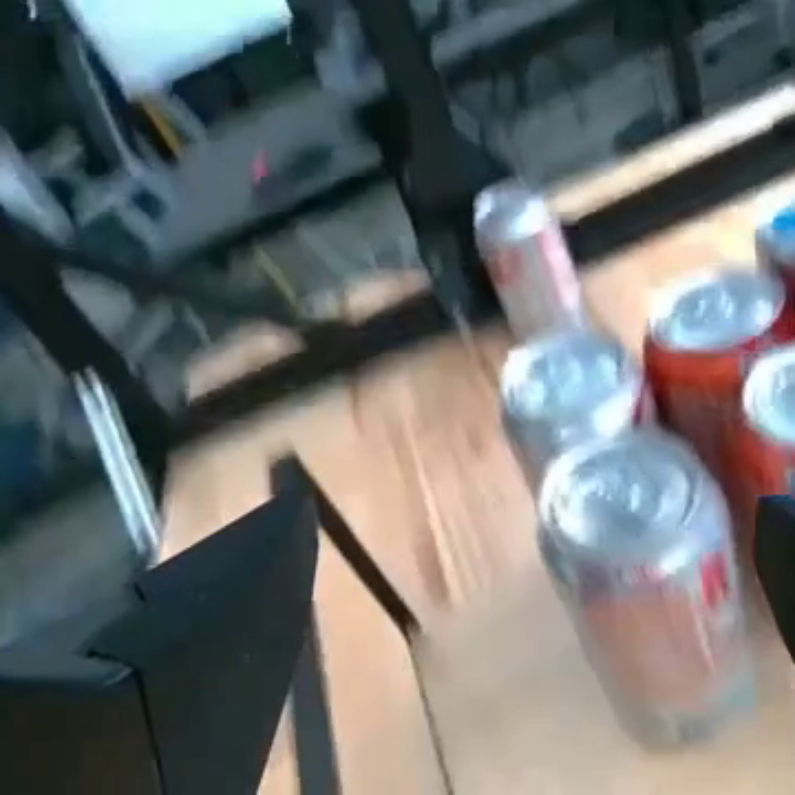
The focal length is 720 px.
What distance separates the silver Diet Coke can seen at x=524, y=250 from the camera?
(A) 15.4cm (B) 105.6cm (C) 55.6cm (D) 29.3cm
(C)
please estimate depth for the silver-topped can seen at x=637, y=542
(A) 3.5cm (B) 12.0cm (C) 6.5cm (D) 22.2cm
(D)
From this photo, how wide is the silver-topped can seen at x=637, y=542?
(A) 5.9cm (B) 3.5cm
(A)
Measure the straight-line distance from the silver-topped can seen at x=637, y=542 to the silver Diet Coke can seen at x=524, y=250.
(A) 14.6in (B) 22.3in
(A)
